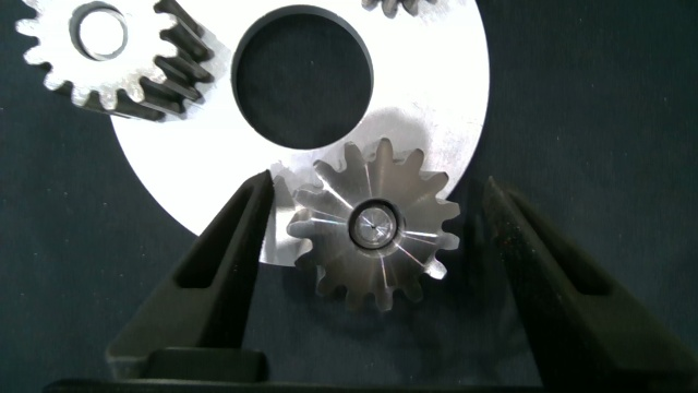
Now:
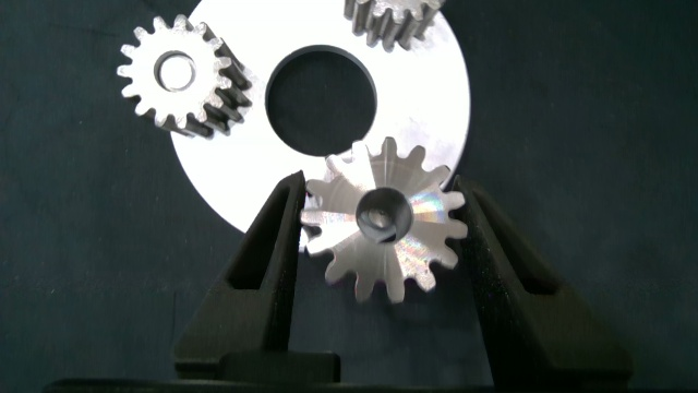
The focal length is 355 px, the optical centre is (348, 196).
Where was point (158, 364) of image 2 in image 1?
out of view
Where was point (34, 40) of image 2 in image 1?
out of view
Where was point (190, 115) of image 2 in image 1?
[121, 92]
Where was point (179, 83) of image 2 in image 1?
[106, 48]
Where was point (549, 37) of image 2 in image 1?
[591, 3]
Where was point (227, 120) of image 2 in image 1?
[182, 100]
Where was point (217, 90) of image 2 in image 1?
[158, 59]
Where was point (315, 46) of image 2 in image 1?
[297, 7]
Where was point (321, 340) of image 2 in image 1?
[301, 370]
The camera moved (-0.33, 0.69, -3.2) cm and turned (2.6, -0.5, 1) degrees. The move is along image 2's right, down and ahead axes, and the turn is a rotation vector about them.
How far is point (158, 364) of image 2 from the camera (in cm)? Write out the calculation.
Match in image 1: out of view, so can't triangulate
Depth ≈ 16.2 cm
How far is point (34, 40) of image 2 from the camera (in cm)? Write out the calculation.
Match in image 1: out of view, so can't triangulate
Depth ≈ 15.5 cm
